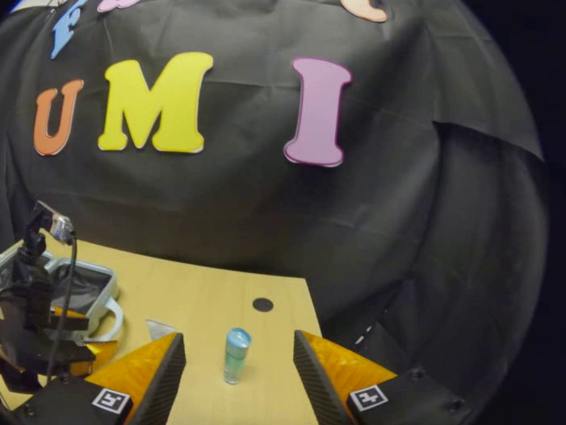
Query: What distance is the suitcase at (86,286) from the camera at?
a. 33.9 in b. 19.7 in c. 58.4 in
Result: b.
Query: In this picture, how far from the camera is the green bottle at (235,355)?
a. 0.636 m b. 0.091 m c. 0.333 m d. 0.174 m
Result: c.
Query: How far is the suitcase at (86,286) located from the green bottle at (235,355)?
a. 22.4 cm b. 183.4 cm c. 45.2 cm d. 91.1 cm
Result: c.
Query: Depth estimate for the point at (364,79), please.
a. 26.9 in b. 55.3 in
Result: a.
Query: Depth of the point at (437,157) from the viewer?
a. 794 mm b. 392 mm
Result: a.
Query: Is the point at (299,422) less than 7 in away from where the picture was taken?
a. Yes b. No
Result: b.
